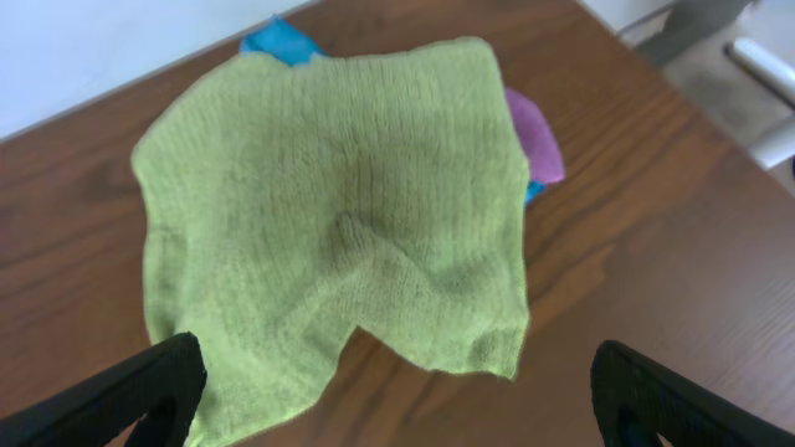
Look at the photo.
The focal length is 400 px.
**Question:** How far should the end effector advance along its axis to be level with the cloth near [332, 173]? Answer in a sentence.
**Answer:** The forward distance from the fingertips along the gripper's axis to the cloth near [332, 173] is 15.9 centimetres.

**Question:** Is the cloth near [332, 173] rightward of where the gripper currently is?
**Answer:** nope

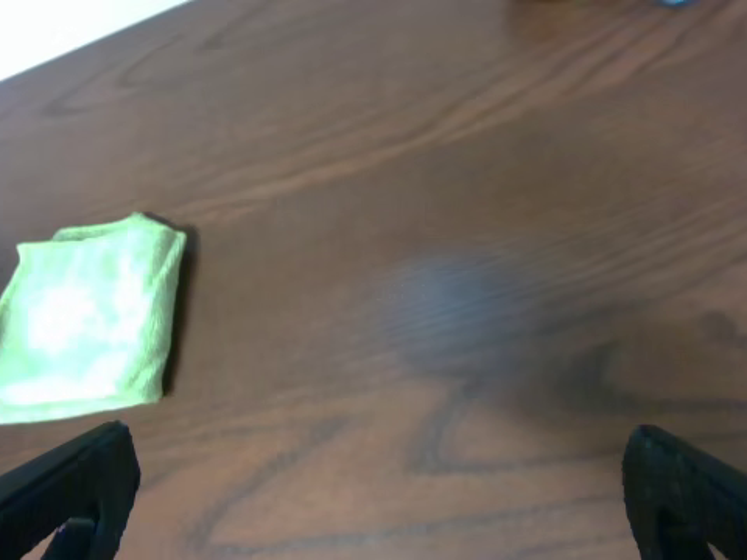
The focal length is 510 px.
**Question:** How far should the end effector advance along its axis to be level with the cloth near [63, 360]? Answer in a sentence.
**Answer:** The forward distance from the fingertips along the gripper's axis to the cloth is 21.4 centimetres.

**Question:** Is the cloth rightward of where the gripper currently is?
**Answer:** nope

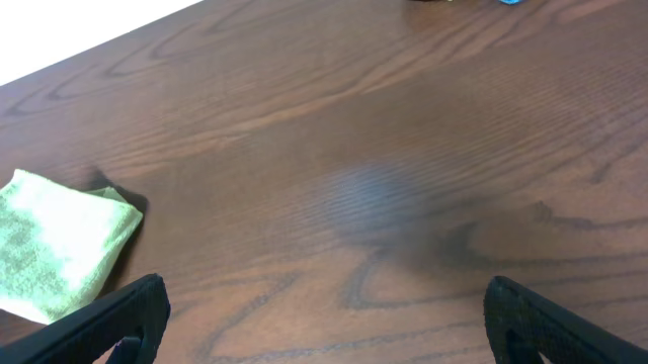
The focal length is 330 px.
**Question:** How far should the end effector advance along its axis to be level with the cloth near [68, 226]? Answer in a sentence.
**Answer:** The forward distance from the fingertips along the gripper's axis to the cloth is 23.9 centimetres.

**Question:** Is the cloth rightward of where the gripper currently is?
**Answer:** nope

